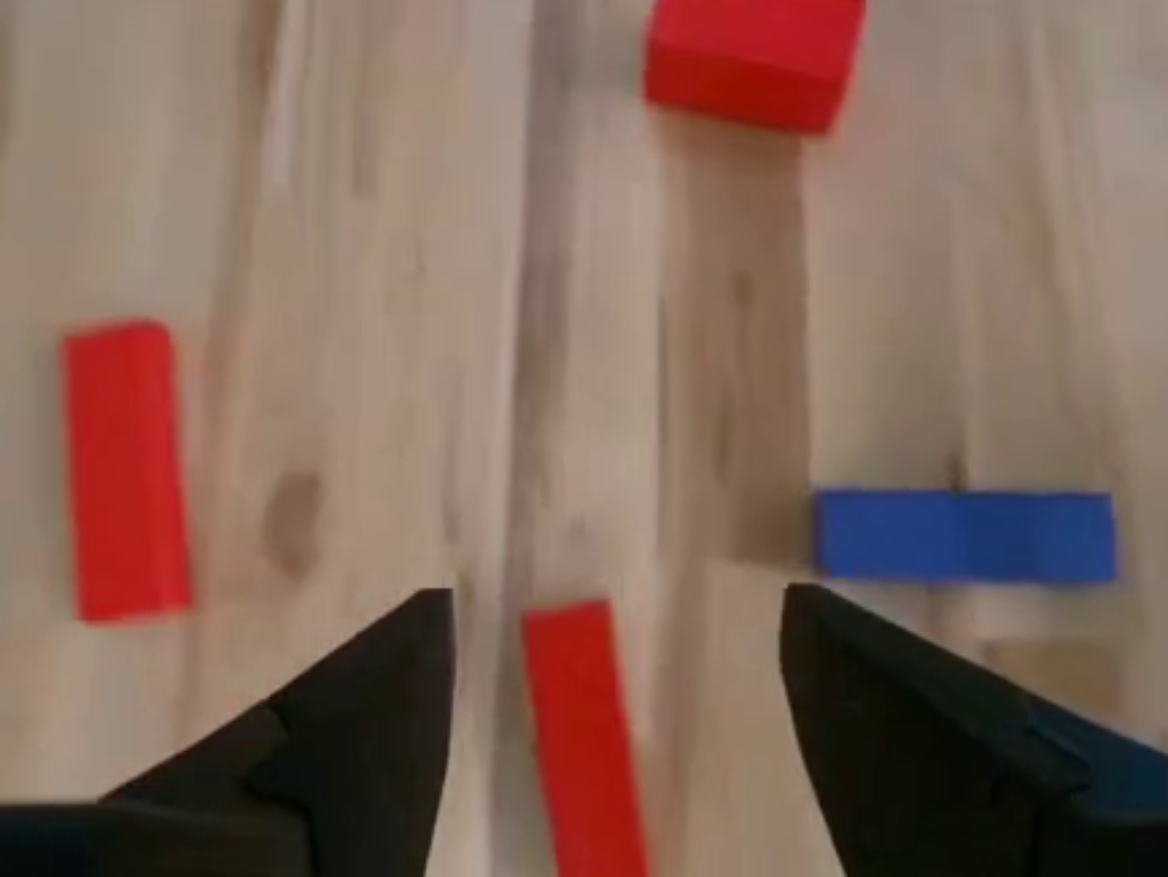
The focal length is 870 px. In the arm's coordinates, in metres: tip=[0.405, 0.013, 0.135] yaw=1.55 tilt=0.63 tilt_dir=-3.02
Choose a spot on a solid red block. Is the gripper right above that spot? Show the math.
Solid red block: pixel (753, 41)
Where the gripper would land: (634, 666)
Error right in the image ≈ 0.038 m
Error up in the image ≈ 0.173 m
Image right, in the arm's axes = (cos(yaw), sin(yaw)) = (cos(1.55), sin(1.55)) = (0.021, 1.000)
Image up, in the arm's axes = (-sin(yaw), cos(yaw)) = (-1.000, 0.021)
Move = error right · image right + error up · image up = 0.038 · (0.021, 1.000) + 0.173 · (-1.000, 0.021) = (-0.172, 0.042) m
New position = tip + move = (0.405, 0.013) + (-0.172, 0.042) = (0.233, 0.055) m
Distance to move = √((-0.172)² + 0.042²) = 0.177 m
Lined up (within 0.02 m)? 0.177 ≥ 0.02, so no
